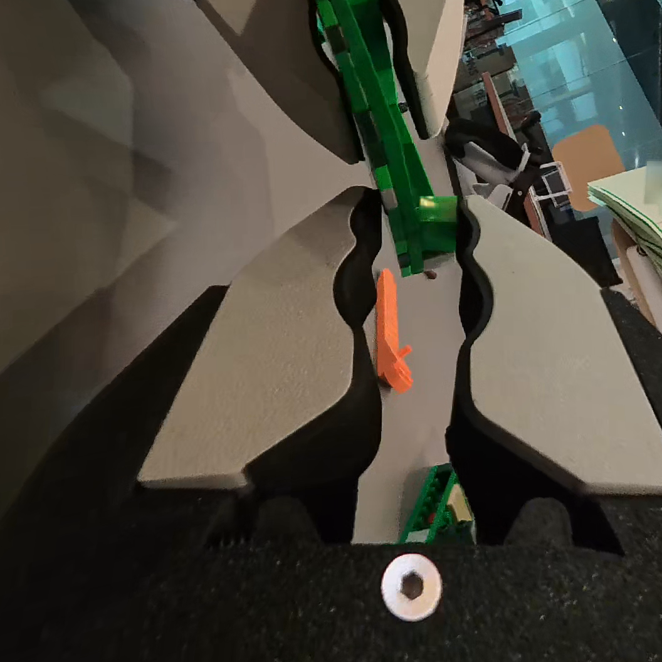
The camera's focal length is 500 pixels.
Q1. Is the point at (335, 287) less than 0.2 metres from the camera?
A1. yes

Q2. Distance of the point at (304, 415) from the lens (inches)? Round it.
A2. 3 inches.

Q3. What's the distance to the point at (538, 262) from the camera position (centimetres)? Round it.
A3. It's about 9 centimetres away.

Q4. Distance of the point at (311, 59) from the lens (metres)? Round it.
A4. Maybe 0.12 metres.

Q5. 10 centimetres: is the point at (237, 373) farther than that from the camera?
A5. no

